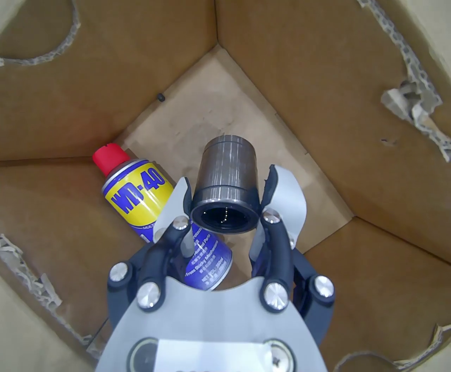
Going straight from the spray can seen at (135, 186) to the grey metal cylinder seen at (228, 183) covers 11.0 centimeters.
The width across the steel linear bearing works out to 4.1 centimeters.
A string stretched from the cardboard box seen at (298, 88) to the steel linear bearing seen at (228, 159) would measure 9.2 centimeters.
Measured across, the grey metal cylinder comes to 4.2 centimeters.
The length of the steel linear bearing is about 7.3 centimeters.
